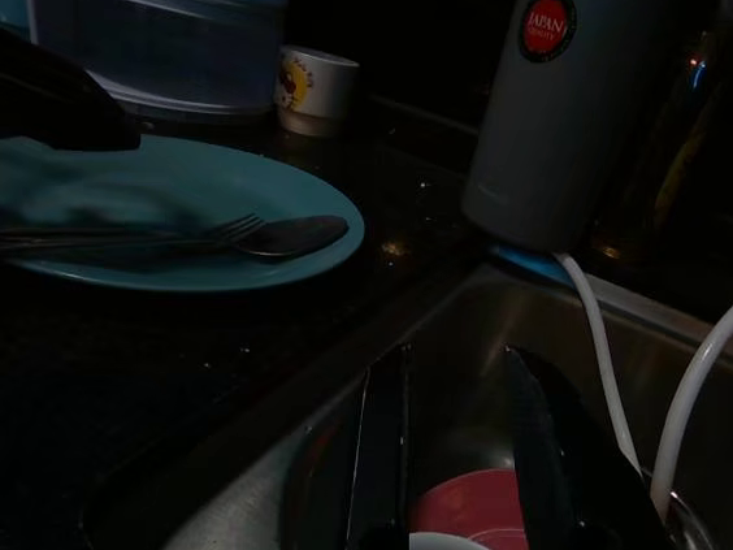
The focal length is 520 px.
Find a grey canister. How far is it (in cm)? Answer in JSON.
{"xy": [588, 42], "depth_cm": 36.5}
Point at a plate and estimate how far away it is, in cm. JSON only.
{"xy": [177, 182], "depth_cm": 34.1}
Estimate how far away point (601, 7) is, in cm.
35.5
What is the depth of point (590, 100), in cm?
38.3
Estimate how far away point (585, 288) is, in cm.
42.0
